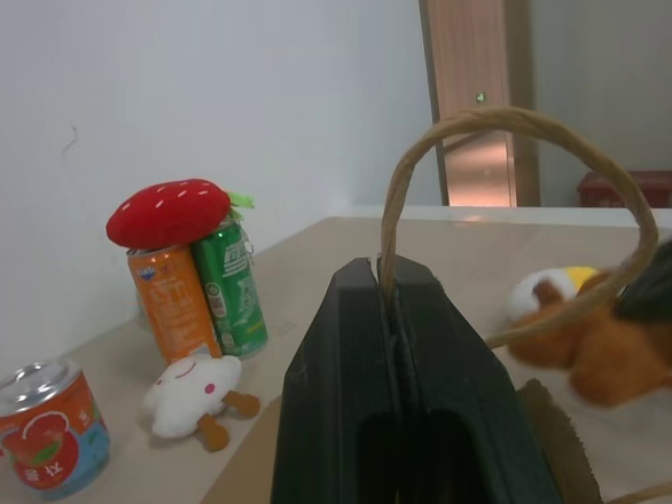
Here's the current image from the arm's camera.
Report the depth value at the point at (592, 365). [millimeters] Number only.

232

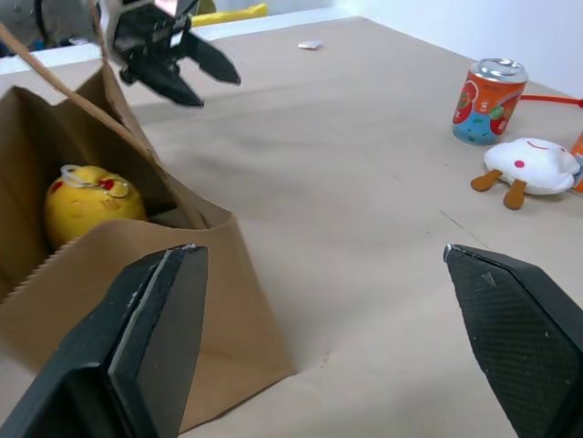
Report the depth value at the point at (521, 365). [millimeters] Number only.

70

